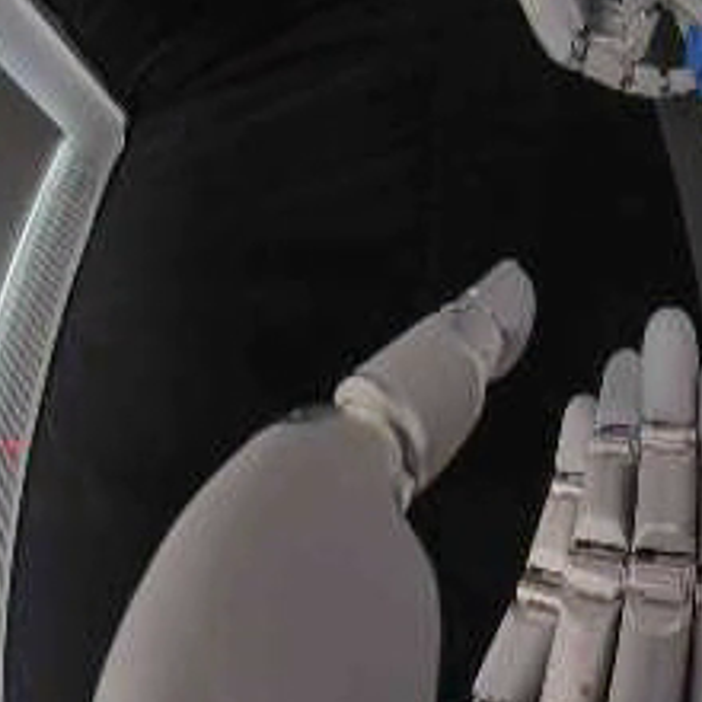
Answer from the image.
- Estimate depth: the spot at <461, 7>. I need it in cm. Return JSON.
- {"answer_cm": 104.5}
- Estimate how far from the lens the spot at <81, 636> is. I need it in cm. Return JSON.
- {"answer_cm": 80.8}
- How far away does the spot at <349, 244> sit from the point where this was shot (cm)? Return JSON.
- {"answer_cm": 86.2}
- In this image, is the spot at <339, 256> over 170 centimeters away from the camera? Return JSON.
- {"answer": false}
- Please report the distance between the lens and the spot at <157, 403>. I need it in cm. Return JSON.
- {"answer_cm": 93.6}
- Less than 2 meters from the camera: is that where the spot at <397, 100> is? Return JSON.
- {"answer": true}
